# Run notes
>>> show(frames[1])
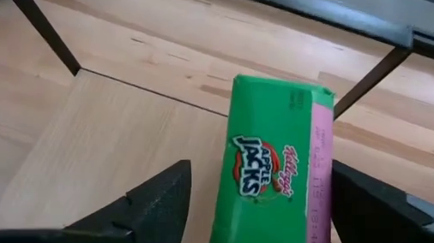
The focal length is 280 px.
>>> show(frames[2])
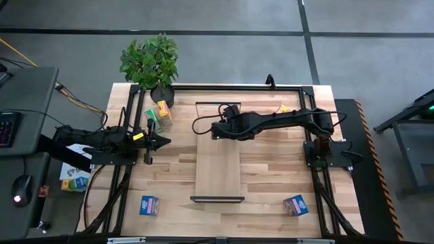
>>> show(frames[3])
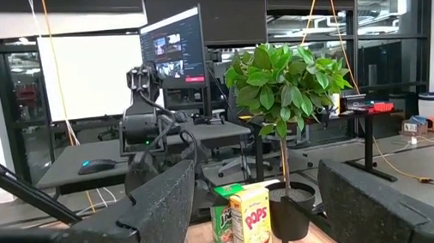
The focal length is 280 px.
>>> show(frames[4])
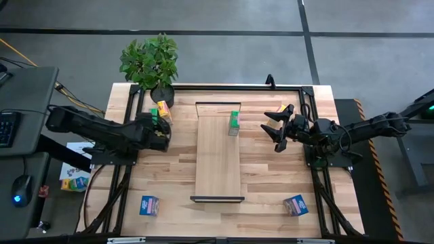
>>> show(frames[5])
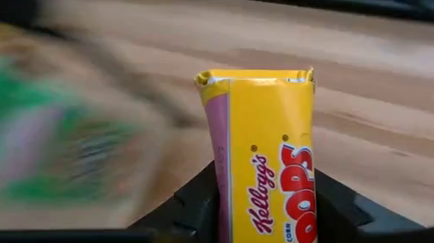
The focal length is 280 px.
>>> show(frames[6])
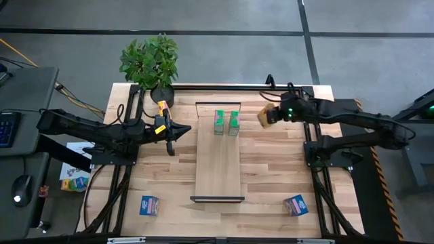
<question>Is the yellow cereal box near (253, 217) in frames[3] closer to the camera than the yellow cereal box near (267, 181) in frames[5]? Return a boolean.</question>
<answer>False</answer>
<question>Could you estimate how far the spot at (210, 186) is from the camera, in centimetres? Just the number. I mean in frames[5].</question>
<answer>8.0</answer>
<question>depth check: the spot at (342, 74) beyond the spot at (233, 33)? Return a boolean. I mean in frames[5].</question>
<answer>False</answer>
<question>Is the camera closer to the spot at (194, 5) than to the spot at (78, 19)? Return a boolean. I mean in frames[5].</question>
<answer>True</answer>
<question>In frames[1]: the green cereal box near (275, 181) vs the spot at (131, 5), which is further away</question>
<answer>spot at (131, 5)</answer>
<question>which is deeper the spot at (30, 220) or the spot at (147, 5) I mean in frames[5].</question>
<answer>spot at (147, 5)</answer>
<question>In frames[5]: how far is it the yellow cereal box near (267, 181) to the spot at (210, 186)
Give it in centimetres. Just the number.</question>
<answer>1.7</answer>
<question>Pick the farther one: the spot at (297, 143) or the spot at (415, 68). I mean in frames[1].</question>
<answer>spot at (415, 68)</answer>
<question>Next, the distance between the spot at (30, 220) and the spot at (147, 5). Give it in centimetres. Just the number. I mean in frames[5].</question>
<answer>32.3</answer>
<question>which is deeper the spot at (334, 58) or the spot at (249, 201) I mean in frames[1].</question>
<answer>spot at (334, 58)</answer>
